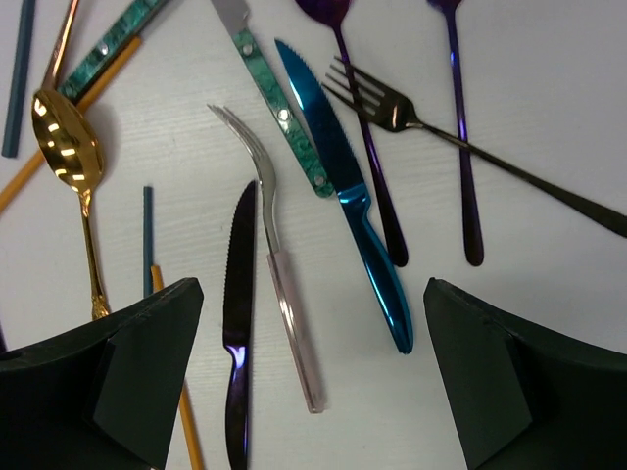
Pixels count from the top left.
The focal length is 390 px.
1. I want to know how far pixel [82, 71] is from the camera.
24.8 cm
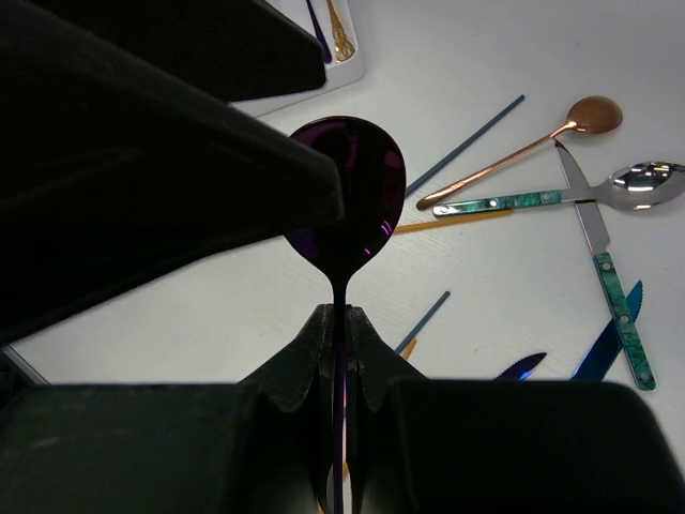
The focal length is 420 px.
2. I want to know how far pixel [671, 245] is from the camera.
35.3 cm
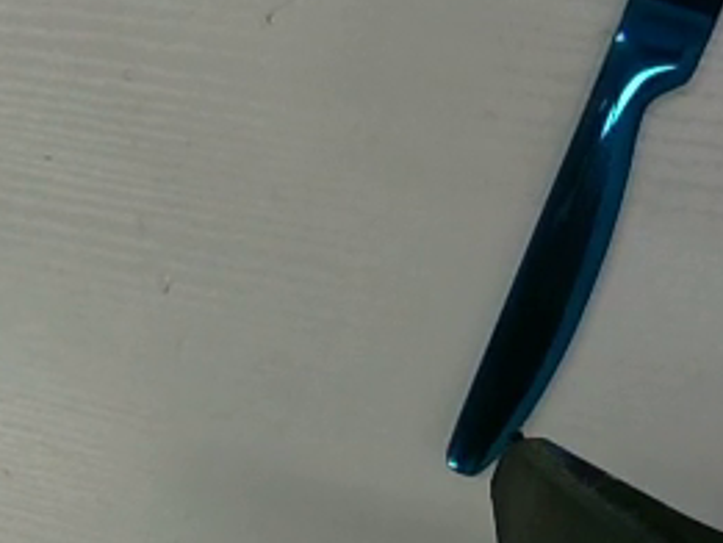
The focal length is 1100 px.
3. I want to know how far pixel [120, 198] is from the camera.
26.1 cm
